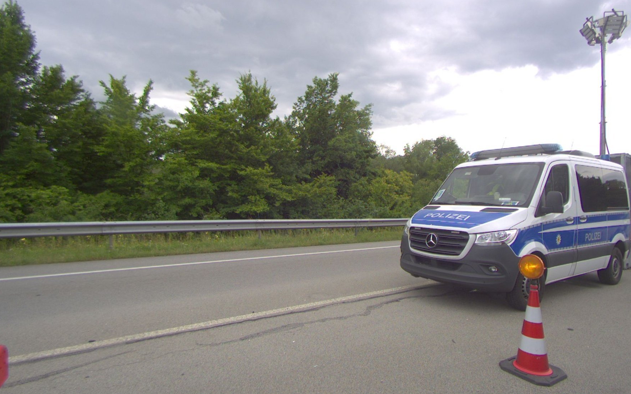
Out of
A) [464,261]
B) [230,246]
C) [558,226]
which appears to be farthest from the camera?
[230,246]

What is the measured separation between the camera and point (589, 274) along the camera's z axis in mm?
7276

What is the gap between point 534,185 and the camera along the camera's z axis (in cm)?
513

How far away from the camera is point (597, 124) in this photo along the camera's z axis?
9.14 metres

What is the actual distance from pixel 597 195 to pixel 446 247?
3556 millimetres

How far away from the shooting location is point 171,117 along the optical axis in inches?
660

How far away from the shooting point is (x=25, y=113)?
14292mm

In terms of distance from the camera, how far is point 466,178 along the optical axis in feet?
23.2

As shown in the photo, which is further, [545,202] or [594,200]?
[594,200]

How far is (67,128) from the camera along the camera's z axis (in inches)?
567

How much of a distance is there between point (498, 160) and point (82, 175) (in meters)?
16.2

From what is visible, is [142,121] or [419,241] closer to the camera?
[419,241]

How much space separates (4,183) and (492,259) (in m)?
15.8

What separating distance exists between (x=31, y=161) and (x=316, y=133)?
13856 millimetres

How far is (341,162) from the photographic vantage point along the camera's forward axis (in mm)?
23731

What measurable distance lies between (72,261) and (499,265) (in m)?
8.08

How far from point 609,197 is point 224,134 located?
54.1ft

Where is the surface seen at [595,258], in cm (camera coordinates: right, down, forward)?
(508, 108, 625)

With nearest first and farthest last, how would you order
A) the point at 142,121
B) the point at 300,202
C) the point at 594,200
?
the point at 594,200, the point at 142,121, the point at 300,202

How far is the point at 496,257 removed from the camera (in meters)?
4.59

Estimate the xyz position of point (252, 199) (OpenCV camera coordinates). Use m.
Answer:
(-2.71, 0.12, 15.13)

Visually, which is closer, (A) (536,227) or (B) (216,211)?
(A) (536,227)

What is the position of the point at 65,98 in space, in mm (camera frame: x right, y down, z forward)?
(-9924, -3741, 14310)
